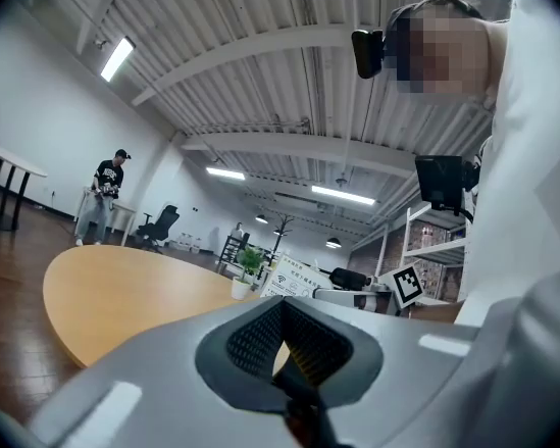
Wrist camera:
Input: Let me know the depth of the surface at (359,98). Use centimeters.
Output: 147.4 centimeters.
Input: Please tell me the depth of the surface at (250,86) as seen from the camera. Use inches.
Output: 69.3 inches.
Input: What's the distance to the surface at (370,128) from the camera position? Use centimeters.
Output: 184.0 centimeters.
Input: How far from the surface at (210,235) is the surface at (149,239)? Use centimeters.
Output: 271.8 centimeters.
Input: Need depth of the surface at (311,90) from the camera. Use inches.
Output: 61.4 inches.
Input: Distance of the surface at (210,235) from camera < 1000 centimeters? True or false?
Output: True.
